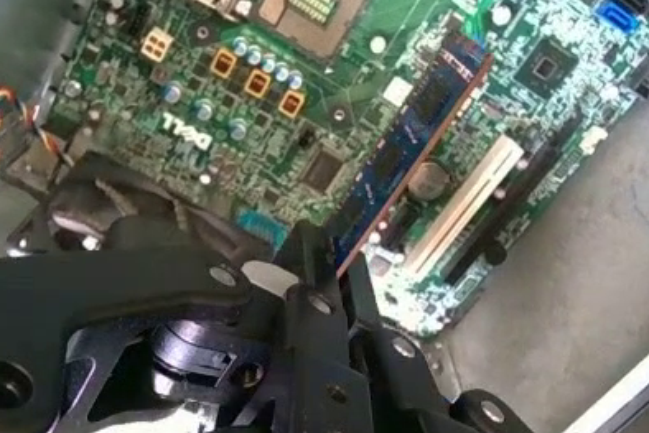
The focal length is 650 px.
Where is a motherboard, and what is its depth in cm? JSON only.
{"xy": [386, 68], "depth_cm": 31.0}
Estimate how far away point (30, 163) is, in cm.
28.1
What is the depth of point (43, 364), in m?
0.076
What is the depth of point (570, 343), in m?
0.284
